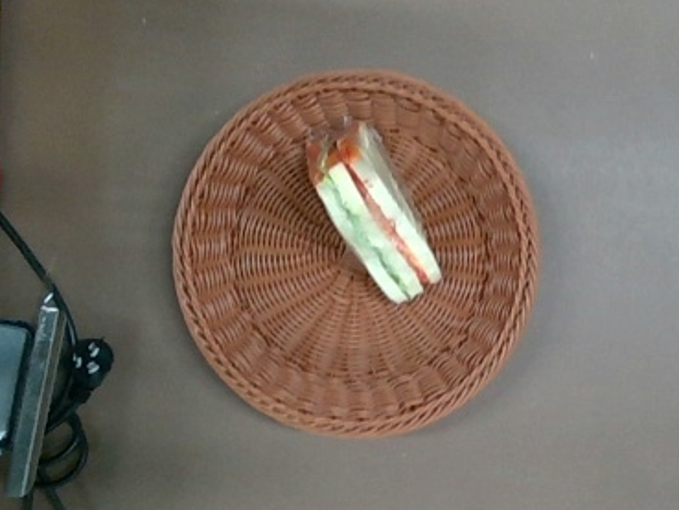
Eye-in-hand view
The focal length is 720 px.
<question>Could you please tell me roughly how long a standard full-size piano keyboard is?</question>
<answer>About 1.2 metres</answer>
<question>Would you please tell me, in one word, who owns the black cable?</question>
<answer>Unknown</answer>
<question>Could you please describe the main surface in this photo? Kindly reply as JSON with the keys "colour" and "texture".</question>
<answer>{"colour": "greyish brown", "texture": "smooth and plain"}</answer>
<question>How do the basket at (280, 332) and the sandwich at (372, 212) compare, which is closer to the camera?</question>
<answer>the sandwich</answer>
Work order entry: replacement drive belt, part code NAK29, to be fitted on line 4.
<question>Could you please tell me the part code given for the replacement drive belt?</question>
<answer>The part code for the replacement drive belt is NAK29.</answer>
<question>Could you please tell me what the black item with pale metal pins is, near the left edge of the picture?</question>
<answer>It is an electrical plug on a black cable.</answer>
